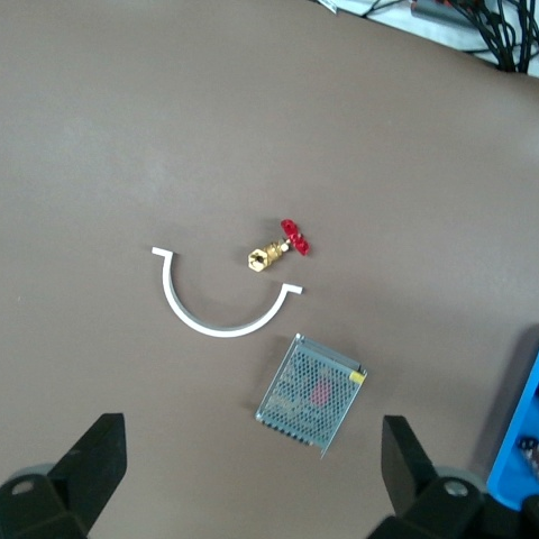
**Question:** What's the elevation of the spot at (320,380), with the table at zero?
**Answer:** Its height is 3.7 cm.

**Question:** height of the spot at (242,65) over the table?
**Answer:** It's 0.0 cm up.

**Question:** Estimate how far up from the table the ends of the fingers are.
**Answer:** The drop is 42.0 cm.

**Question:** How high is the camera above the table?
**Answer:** The camera is at 57.8 cm.

